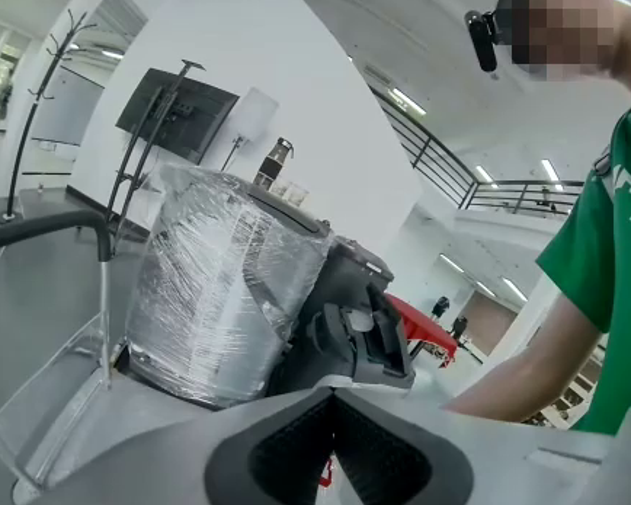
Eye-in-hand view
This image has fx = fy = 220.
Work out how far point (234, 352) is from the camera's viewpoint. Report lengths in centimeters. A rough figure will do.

78 centimeters

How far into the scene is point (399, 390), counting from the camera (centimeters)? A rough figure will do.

88 centimeters

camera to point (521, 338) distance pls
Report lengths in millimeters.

1873 millimeters

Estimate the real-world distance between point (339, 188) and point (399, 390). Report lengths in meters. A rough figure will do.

1.95 meters

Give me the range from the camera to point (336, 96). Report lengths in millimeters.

2106 millimeters

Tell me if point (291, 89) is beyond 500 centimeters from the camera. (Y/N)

N

